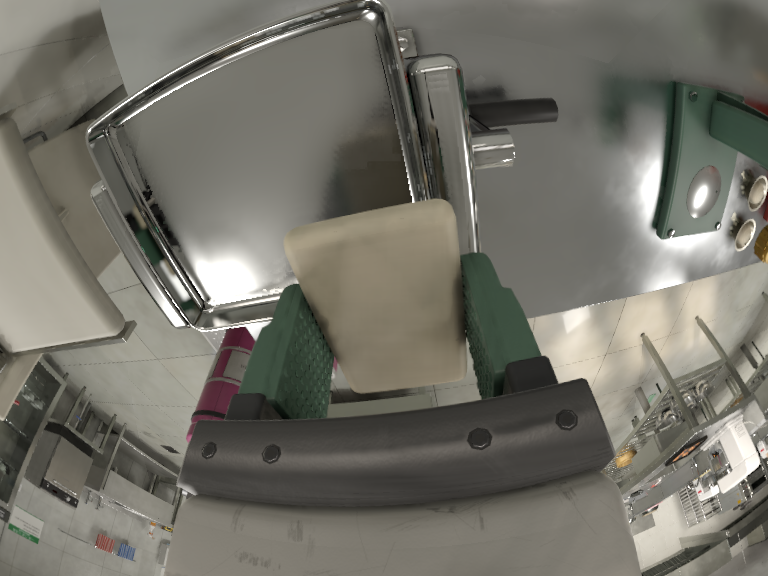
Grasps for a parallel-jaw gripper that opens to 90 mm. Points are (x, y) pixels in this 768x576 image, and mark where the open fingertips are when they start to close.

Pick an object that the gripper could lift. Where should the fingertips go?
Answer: [[730, 250], [751, 213]]

